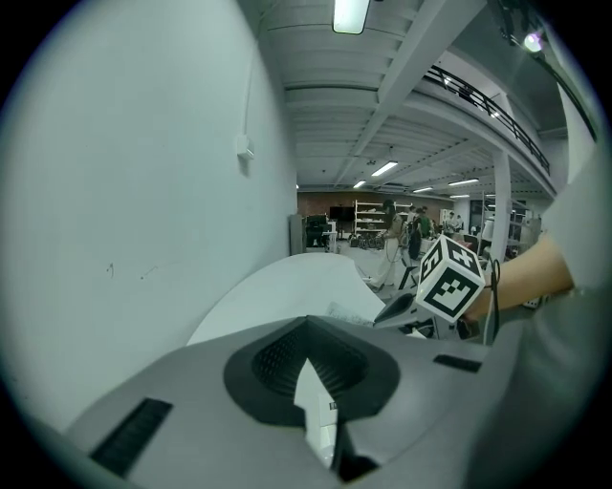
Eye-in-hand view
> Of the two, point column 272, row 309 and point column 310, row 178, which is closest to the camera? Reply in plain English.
Comparing point column 272, row 309 and point column 310, row 178, the smaller distance from the camera belongs to point column 272, row 309.
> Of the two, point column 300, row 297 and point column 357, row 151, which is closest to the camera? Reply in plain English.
Comparing point column 300, row 297 and point column 357, row 151, the smaller distance from the camera belongs to point column 300, row 297.
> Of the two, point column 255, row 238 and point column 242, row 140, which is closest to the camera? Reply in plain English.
Comparing point column 255, row 238 and point column 242, row 140, the smaller distance from the camera belongs to point column 242, row 140.
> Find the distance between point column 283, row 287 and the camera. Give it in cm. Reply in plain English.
Seen from the camera, point column 283, row 287 lies at a depth of 55.9 cm.
